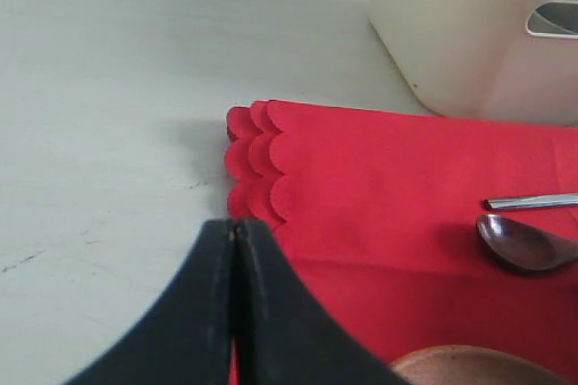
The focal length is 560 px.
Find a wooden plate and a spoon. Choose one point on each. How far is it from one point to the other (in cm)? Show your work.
Wooden plate: pixel (467, 377), depth ≈ 27.8 cm
Spoon: pixel (529, 249), depth ≈ 34.8 cm
Difference in the image plane ≈ 8.2 cm
Depth difference = 34.8 - 27.8 = 7.0 cm
Straight-line distance = √(difference in the image plane² + depth difference²) = √(8.2² + 7.0²) = 10.8 cm
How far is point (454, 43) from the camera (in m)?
0.440
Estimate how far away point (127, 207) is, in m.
0.362
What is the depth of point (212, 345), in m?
0.072
